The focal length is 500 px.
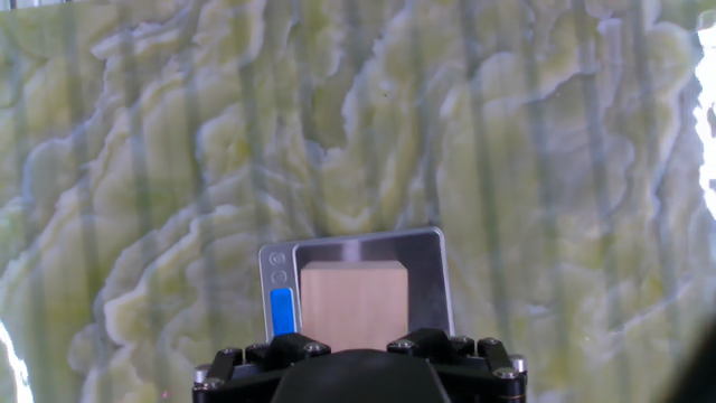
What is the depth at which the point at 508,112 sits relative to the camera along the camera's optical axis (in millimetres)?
352

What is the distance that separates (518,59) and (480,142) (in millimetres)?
63

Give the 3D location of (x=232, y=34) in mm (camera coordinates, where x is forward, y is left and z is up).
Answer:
(352, 91, 121)

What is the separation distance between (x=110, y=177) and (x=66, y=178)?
3.0 cm

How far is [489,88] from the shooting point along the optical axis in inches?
13.85

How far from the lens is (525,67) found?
1.153 feet

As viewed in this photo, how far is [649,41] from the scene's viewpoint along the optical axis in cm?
35.1

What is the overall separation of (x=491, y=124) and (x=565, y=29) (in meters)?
0.083

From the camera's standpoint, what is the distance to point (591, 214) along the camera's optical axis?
351 millimetres

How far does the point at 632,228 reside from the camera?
0.351 m

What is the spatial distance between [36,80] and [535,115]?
0.348 metres

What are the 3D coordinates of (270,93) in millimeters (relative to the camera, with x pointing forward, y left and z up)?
(352, 64, 80)

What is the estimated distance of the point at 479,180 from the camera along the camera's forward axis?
1.154 feet

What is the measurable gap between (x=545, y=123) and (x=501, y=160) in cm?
3.9

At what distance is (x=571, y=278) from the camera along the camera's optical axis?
351 mm

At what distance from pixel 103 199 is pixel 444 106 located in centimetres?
24.6

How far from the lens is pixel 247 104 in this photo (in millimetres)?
352

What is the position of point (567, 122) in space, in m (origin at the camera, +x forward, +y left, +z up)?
(0.351, -0.142, 0.060)
